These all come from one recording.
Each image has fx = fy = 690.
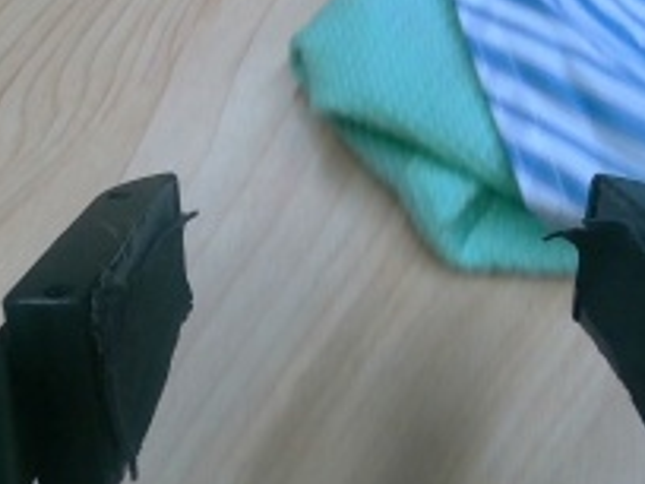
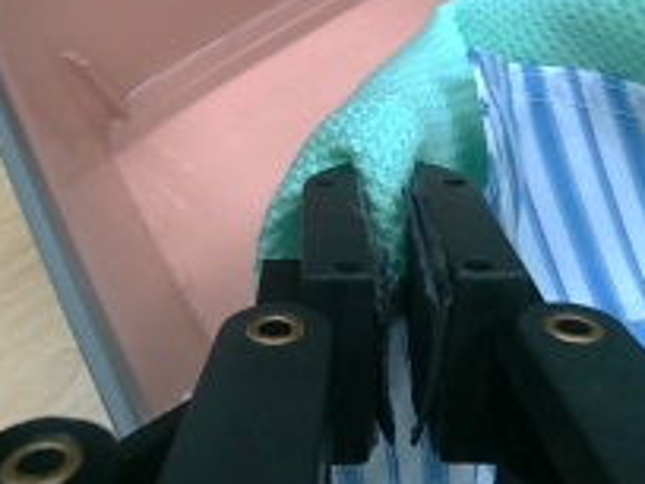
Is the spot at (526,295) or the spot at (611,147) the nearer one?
the spot at (526,295)
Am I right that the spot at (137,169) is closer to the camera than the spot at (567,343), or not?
no
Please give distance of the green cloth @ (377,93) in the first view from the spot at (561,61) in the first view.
37 millimeters
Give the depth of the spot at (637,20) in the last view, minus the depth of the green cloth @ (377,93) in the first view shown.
-31 millimeters
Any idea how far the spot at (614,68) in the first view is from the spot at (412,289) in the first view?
60 millimeters
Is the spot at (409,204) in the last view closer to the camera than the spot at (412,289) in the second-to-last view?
yes
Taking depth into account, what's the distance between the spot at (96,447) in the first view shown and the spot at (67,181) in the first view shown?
96 millimeters
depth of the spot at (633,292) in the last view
119 millimeters
